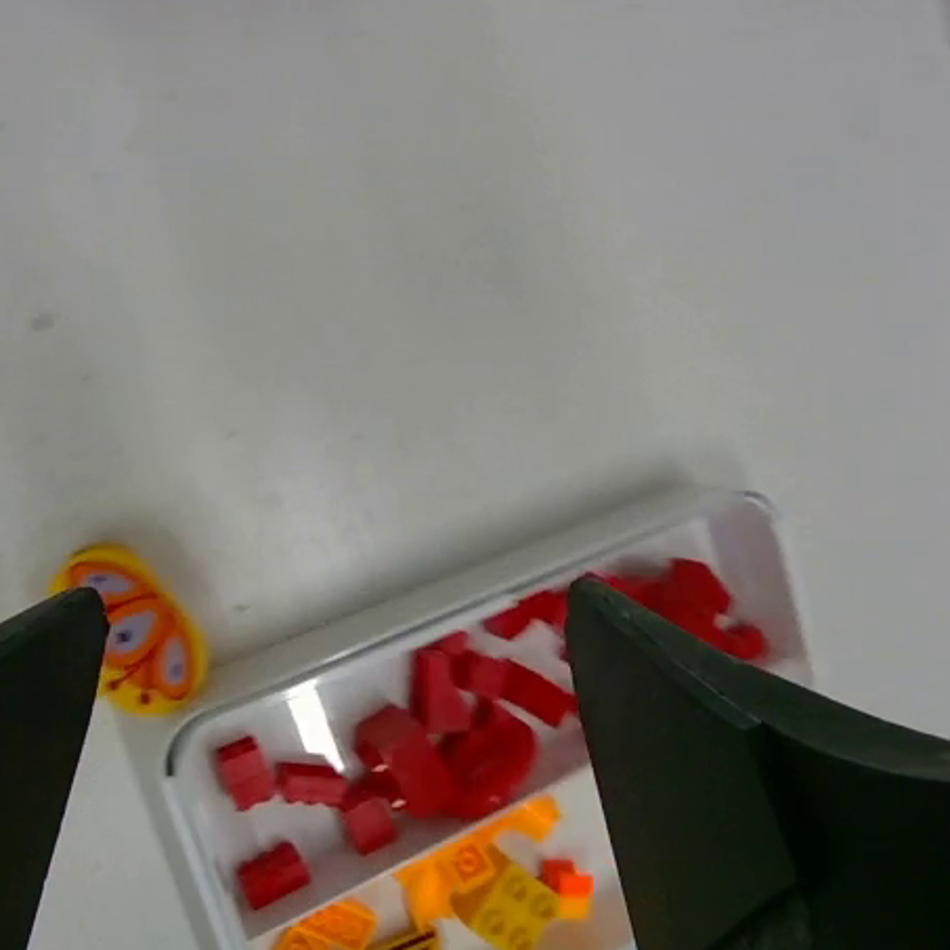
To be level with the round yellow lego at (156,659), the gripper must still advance 0.058 metres.
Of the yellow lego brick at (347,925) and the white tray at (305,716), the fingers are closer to the white tray.
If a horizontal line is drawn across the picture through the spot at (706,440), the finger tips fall below it.
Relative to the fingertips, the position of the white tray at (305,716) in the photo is lower.
